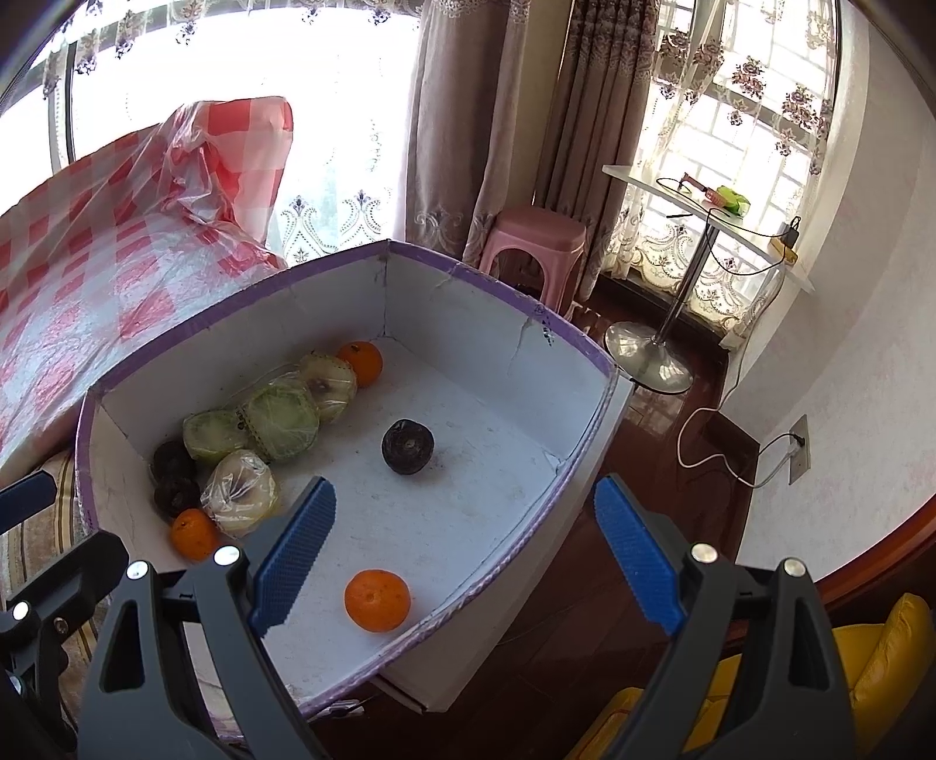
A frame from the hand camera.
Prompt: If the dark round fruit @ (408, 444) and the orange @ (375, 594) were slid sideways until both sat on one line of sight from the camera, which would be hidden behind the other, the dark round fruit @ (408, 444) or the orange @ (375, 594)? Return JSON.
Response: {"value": "the dark round fruit"}

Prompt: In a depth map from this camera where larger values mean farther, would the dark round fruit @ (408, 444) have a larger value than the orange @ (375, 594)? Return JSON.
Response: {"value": "yes"}

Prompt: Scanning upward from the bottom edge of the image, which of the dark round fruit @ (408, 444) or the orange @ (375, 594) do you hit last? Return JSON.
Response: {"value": "the dark round fruit"}

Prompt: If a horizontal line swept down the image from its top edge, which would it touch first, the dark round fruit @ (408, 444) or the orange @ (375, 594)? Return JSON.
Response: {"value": "the dark round fruit"}

